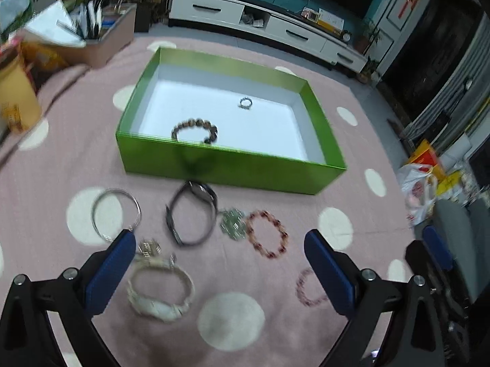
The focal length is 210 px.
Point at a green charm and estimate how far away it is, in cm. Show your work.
Position in the image: (233, 224)
Edges: (232, 208), (232, 239)
Size in the image = 239 - 208 = 31 px
Real size ~ 3.7 cm
Distance from the camera = focal length * real size / size in the image = 210 * 3.7 / 31 = 25.1 cm
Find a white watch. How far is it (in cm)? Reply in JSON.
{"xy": [161, 290], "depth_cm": 18.3}
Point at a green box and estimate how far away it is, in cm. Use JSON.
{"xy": [226, 163], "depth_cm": 22.2}
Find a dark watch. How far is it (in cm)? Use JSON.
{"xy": [190, 213], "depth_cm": 23.7}
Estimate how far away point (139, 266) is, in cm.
18.1
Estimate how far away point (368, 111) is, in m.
1.567
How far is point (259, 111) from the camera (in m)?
0.362
